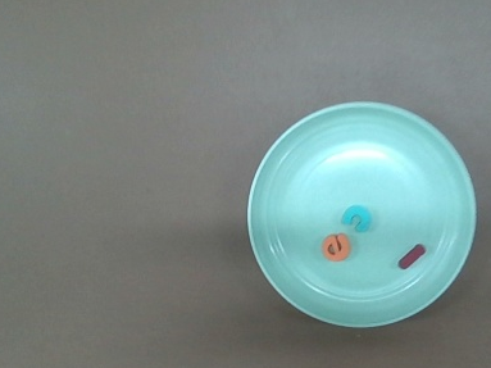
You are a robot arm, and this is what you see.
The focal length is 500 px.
[request] Verify: width of the green plate > 20 inches? True or false?
[reply] false
